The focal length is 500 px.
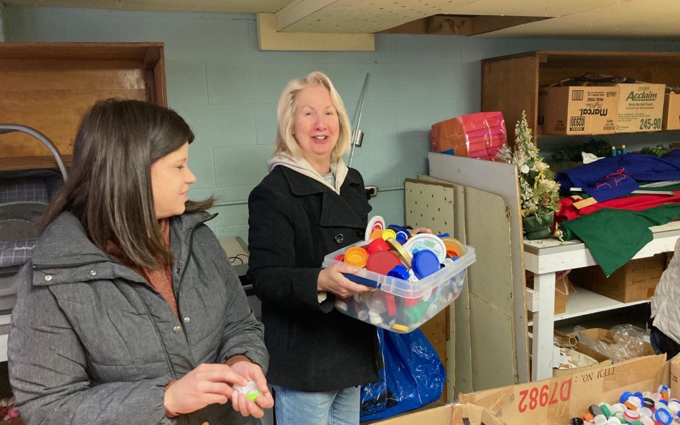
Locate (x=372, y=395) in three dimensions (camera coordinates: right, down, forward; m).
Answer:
(0.13, 0.76, 2.07)

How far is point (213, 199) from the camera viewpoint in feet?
4.09

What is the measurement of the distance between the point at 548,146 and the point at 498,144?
642 millimetres

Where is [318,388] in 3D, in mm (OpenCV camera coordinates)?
(-60, 503, 1438)

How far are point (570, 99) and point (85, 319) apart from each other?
7.66ft

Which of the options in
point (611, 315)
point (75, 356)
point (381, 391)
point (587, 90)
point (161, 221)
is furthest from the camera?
point (611, 315)

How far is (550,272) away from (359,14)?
1.33 metres

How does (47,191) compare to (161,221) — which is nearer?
(161,221)

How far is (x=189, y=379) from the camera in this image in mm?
947

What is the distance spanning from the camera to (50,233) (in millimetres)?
970

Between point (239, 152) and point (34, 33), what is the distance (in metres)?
0.93

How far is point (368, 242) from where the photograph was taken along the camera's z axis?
1.42 meters

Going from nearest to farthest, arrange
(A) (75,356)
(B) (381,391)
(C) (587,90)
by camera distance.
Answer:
(A) (75,356)
(B) (381,391)
(C) (587,90)

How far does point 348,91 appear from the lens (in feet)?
8.30

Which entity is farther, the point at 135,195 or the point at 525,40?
the point at 525,40

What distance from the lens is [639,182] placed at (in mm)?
2588

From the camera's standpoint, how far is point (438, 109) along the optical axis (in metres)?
2.74

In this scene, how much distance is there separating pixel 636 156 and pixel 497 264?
114 cm

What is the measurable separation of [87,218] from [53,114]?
1267 mm

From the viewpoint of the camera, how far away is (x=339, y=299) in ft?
4.59

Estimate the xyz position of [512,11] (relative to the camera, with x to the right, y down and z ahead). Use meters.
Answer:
(0.71, -0.83, 2.07)

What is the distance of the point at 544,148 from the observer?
2.92 metres

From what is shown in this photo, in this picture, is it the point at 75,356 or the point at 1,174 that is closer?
the point at 75,356
